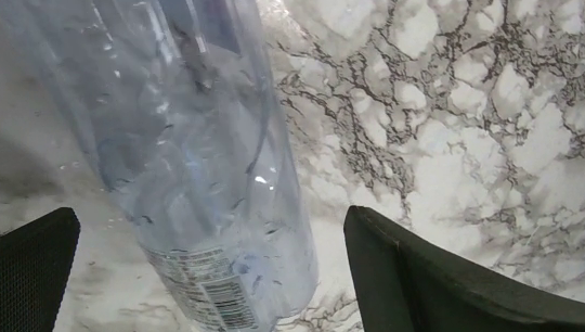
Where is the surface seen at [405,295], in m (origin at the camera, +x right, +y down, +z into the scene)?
(0.024, 0.028, 0.105)

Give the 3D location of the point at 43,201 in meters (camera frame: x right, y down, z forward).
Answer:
(-0.084, 0.012, 0.148)

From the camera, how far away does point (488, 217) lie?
328mm

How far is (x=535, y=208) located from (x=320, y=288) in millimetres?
190

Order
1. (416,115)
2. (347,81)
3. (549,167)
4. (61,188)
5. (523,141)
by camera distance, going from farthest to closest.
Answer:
(549,167), (523,141), (416,115), (347,81), (61,188)

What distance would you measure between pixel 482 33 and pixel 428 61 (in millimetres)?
33

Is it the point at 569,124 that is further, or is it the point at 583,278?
the point at 583,278

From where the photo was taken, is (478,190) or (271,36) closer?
(271,36)

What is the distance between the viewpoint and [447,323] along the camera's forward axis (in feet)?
0.28

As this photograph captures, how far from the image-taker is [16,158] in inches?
5.37

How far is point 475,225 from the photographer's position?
32.4cm

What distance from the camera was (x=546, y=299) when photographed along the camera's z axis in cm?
8.4

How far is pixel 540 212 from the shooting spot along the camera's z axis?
36.8cm

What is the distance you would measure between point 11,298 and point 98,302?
9.1 cm

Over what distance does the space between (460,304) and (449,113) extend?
179mm

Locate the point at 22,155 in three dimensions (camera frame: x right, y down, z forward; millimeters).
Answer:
(-84, -3, 137)

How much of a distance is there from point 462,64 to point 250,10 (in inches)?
4.74

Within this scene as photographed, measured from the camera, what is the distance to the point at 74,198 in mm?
154

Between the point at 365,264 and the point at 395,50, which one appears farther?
the point at 395,50

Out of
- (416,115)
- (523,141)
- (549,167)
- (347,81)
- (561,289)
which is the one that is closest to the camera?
(347,81)

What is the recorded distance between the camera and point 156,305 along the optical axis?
0.664 ft

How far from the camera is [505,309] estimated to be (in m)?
0.07

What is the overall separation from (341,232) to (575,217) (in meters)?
0.26
